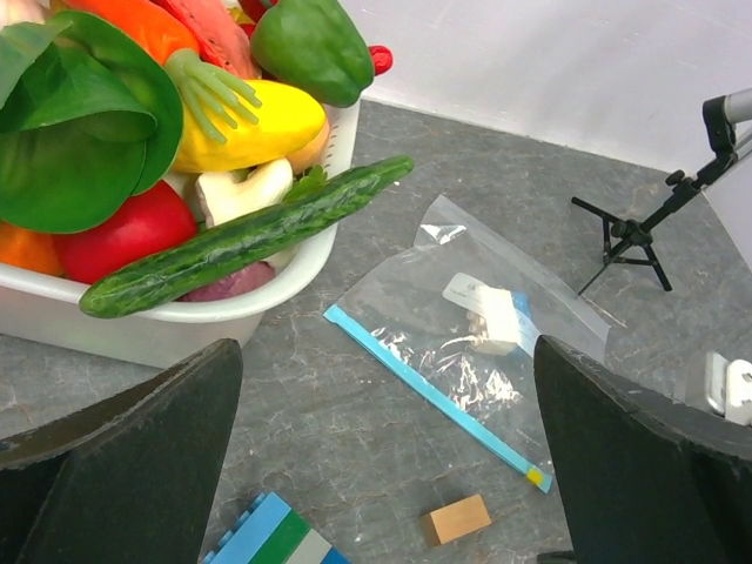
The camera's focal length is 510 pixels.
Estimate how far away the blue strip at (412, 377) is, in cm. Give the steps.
Physical size ≈ 26.7 cm
Edge pixels: (328, 310), (549, 487)
Size in pixels = √((549 − 328)² + (487 − 310)²) = 283 px
Depth = focal length × physical size ÷ size in pixels = 510 × 26.7 ÷ 283 = 48.1 cm
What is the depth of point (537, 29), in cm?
67.2
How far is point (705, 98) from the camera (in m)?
0.809
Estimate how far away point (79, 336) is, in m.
0.355
